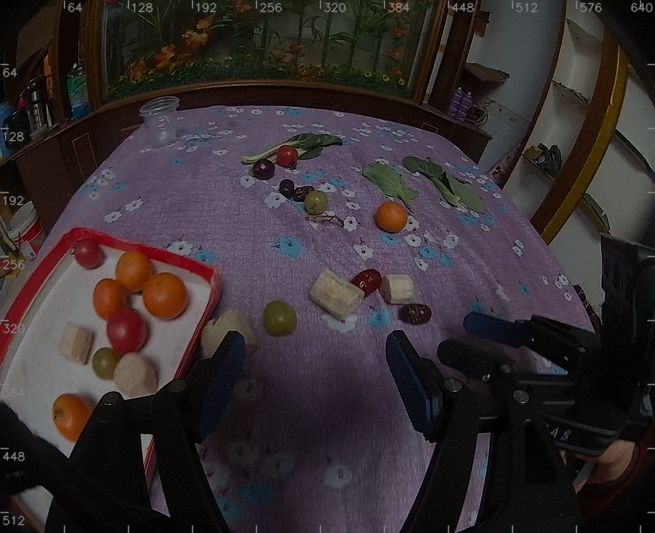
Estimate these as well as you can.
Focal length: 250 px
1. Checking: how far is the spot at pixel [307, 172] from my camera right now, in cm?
34.0 centimeters
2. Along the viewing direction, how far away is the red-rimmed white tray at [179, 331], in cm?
16.6 centimeters
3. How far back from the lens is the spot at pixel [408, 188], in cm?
35.7 centimeters
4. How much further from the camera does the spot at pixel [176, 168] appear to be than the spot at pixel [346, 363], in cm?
13.4 centimeters
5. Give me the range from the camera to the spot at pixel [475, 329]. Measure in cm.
16.6 centimeters
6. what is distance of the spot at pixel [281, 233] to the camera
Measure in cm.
25.3 centimeters
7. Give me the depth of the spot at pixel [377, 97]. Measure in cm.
111.7 centimeters
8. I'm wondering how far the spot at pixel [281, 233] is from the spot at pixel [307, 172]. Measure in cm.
13.4 centimeters
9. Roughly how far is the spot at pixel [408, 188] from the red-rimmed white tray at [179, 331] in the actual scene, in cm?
35.6 centimeters
